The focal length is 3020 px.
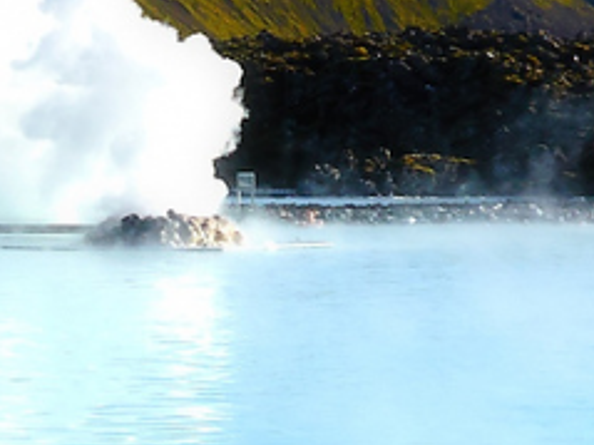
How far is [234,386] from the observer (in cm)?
1830

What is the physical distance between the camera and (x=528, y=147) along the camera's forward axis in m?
64.1

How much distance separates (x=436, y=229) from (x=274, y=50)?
35499 mm

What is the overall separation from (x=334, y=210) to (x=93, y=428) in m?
30.0

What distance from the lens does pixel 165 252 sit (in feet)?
111

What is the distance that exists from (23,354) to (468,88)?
49.4 m

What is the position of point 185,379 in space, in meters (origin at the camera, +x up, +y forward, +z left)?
(-0.97, 18.74, 0.71)

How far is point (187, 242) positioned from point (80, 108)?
372 cm

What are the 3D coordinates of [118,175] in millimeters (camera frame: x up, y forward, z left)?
(588, 37535, 2250)

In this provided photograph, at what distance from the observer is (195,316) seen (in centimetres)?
2426

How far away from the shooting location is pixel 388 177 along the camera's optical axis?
56970 millimetres

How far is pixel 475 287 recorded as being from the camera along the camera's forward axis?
96.0 ft

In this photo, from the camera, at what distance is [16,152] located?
125ft

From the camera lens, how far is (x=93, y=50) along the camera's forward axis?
123ft

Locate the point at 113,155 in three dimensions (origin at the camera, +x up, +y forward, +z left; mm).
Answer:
(836, 37555, 2313)

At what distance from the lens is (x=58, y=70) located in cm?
3794
